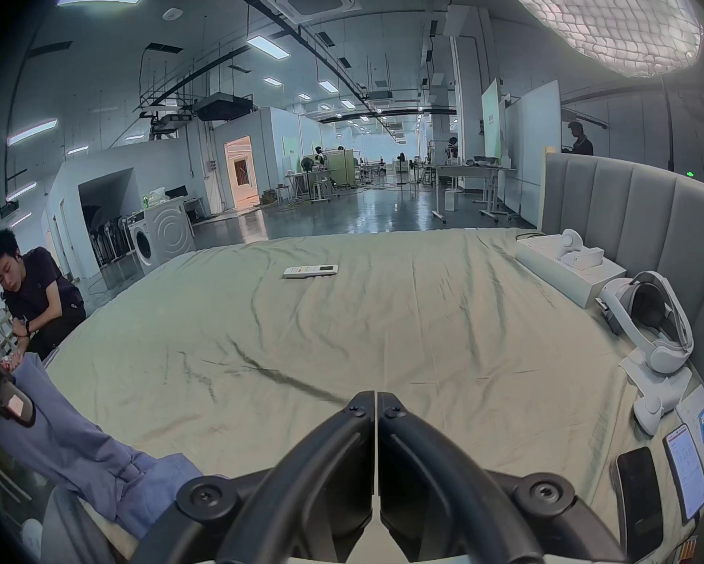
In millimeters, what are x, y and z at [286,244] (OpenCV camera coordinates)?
(-282, -161, 1017)

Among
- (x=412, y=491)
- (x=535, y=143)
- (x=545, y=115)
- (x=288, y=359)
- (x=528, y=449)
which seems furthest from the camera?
(x=535, y=143)

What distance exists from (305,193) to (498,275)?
6529mm

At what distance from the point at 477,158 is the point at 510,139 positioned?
2.826ft

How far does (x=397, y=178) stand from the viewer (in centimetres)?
615.3

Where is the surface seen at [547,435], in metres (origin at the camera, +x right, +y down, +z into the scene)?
(0.235, 0.187, 0.190)

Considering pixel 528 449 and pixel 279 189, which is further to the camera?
pixel 279 189

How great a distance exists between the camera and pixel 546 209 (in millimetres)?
783

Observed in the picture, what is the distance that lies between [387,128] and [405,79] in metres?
1.88

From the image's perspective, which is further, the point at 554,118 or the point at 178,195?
the point at 178,195

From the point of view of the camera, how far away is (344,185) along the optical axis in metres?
6.48

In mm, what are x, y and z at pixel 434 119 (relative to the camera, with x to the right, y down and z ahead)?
(2155, -4511, 5510)

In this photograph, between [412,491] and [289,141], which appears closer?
[412,491]

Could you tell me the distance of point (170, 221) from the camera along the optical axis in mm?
2241

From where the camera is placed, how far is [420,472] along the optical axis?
5.4 cm

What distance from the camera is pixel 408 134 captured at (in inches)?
232.07

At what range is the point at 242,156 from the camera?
21.343ft

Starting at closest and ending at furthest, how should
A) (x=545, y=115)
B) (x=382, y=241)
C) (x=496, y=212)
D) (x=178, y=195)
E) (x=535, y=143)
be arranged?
1. (x=382, y=241)
2. (x=545, y=115)
3. (x=535, y=143)
4. (x=496, y=212)
5. (x=178, y=195)

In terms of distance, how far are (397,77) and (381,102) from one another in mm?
976

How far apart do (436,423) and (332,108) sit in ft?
26.20

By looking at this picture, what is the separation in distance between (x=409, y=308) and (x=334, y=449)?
437 millimetres

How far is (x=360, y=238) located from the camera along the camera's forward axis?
95.4 cm

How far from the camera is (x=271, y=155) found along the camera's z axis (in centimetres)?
628.2
